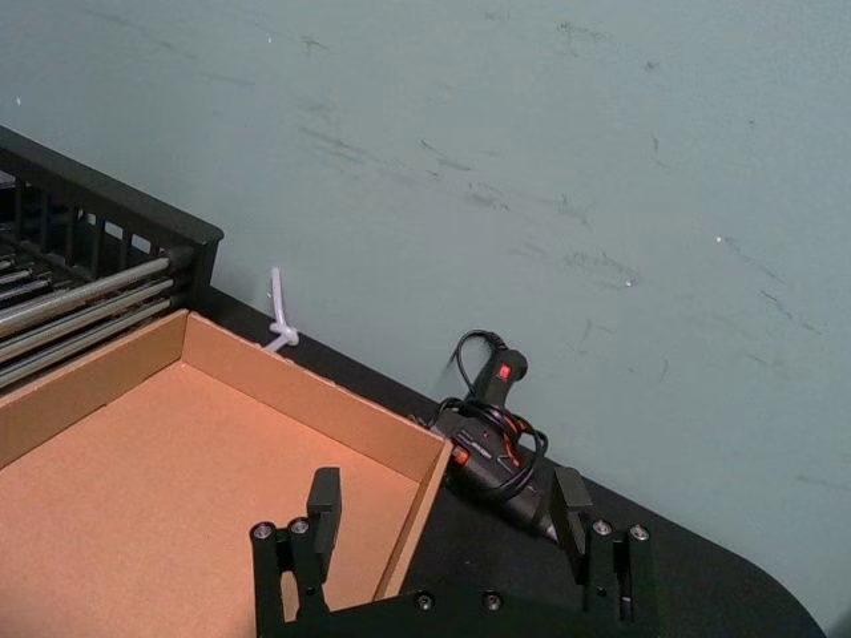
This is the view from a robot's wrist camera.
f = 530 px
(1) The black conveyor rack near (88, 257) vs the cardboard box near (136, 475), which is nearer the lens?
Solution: The cardboard box
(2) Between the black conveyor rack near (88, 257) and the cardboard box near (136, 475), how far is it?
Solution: 0.198 m
